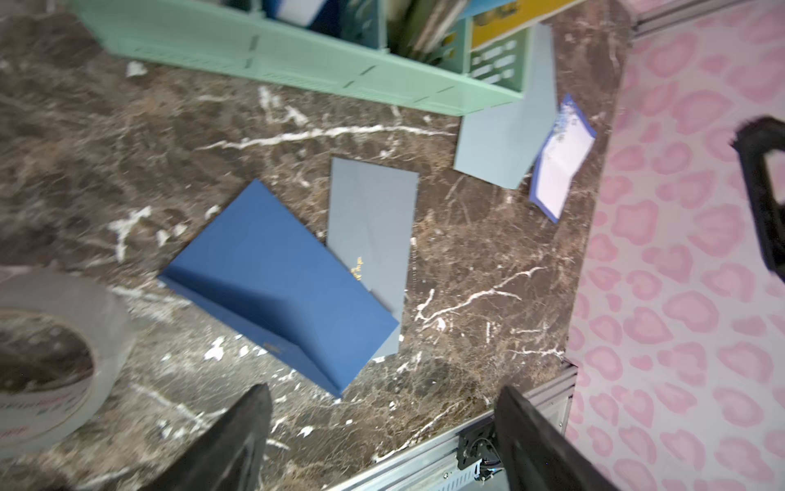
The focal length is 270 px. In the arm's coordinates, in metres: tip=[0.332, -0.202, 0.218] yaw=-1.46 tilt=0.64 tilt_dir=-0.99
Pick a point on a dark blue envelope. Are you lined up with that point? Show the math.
Dark blue envelope: pixel (257, 271)
Where the gripper would land if lowered vertically: (266, 267)
Offset right in the picture: about -0.008 m
Offset up in the picture: about -0.003 m
Picture right, in the arm's axes = (cos(yaw), sin(yaw)) = (cos(-1.46), sin(-1.46)) = (0.111, -0.994)
Picture up, in the arm's axes = (-sin(yaw), cos(yaw)) = (0.994, 0.111)
Move = offset right * picture right + offset up * picture up = -0.008 * (0.111, -0.994) + (-0.003) * (0.994, 0.111) = (-0.004, 0.008) m
Goal = tip + move = (0.332, -0.202) + (-0.004, 0.008) = (0.328, -0.194) m
Length of the move = sqrt((-0.004)^2 + 0.008^2) = 0.009 m
Lined up (within 0.02 m)? 0.009 < 0.02, so yes
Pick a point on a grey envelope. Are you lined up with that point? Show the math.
Grey envelope: pixel (372, 191)
Where the gripper would land if lowered vertically: (266, 267)
Offset right in the picture: about 0.114 m
Offset up in the picture: about 0.064 m
Picture right, in the arm's axes = (cos(yaw), sin(yaw)) = (cos(-1.46), sin(-1.46)) = (0.111, -0.994)
Picture up, in the arm's axes = (-sin(yaw), cos(yaw)) = (0.994, 0.111)
Move = offset right * picture right + offset up * picture up = 0.114 * (0.111, -0.994) + 0.064 * (0.994, 0.111) = (0.076, -0.106) m
Goal = tip + move = (0.332, -0.202) + (0.076, -0.106) = (0.408, -0.308) m
Length of the move = sqrt(0.076^2 + (-0.106)^2) = 0.130 m
Lined up (within 0.02 m)? 0.130 >= 0.02, so no
